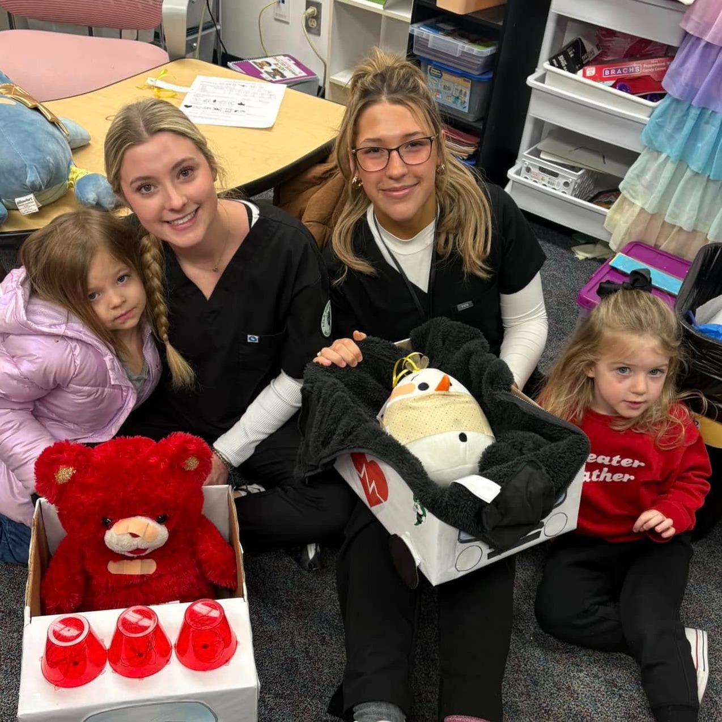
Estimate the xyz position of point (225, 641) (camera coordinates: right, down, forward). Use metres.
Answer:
(-0.17, 0.35, 0.91)

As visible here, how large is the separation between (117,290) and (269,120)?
714mm

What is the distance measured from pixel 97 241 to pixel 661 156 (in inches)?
60.4

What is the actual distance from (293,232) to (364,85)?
0.28 meters

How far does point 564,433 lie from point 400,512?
28 centimetres

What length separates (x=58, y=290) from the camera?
114 cm

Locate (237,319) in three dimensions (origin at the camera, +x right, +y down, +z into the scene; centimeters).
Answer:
(-22, -7, 130)

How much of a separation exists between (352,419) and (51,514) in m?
0.48

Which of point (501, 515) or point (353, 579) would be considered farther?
point (353, 579)

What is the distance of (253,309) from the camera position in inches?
51.1

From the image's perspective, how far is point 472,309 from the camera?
4.74 ft

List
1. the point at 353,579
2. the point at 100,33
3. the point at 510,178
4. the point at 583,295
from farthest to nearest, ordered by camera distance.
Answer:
the point at 100,33, the point at 510,178, the point at 583,295, the point at 353,579

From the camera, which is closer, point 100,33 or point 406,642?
point 406,642

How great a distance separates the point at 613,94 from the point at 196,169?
1342 millimetres

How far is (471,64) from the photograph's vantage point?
7.46 feet

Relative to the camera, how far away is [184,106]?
5.70 feet

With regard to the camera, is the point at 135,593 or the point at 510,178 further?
the point at 510,178

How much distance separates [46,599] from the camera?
3.50ft

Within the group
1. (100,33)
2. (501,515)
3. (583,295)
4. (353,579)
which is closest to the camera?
(501,515)

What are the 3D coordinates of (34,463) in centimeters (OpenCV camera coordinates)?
(-50, 16, 111)

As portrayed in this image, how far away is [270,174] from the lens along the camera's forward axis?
59.4 inches

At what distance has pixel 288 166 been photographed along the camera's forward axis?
1546 mm

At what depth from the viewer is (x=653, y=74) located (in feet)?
6.59
